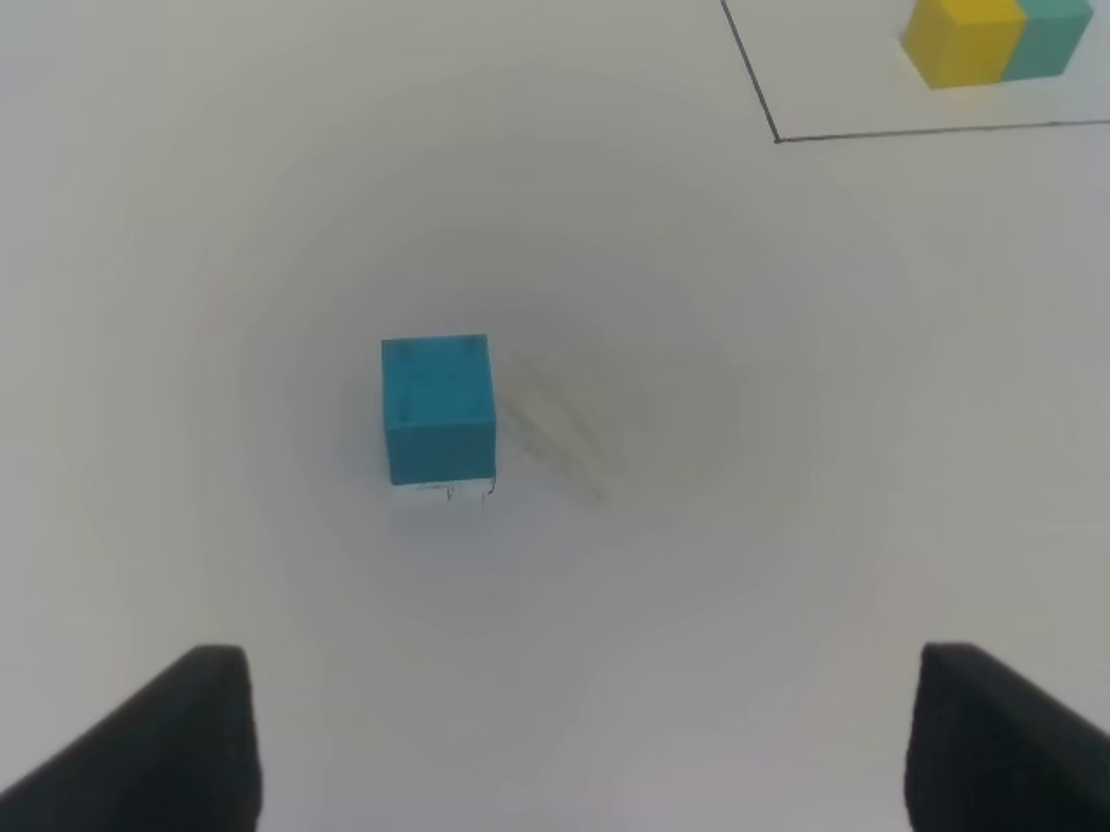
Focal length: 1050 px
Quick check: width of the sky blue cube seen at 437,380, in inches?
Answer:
1.5 in.
